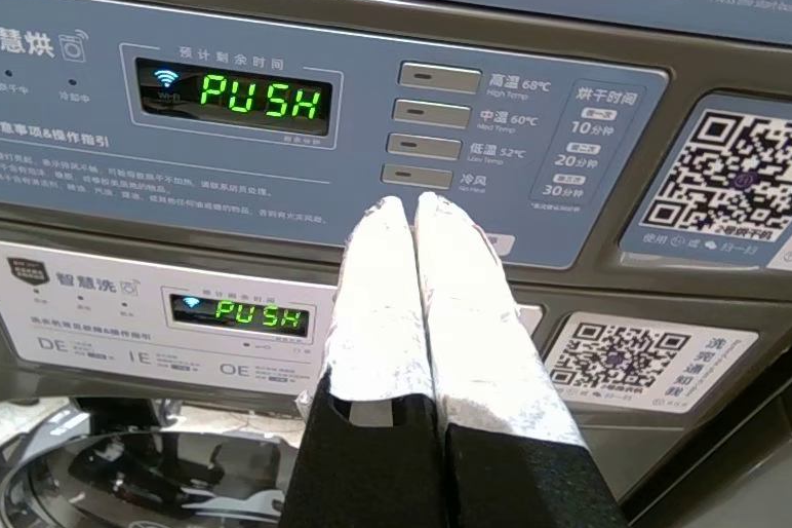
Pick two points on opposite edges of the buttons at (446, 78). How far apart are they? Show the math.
Actual size ≈ 2.7 cm
Opposite edges: (400, 73), (479, 82)
Size in pixels = √((479 - 400)² + (82 - 73)²) = 80 px
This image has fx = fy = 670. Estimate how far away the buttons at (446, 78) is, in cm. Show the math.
Distance = focal length × actual size / size in pixels = 670 × 2.7 / 80 = 22.6 cm
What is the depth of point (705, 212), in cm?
27.7
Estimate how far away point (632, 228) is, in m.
0.285
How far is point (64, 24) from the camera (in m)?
0.221
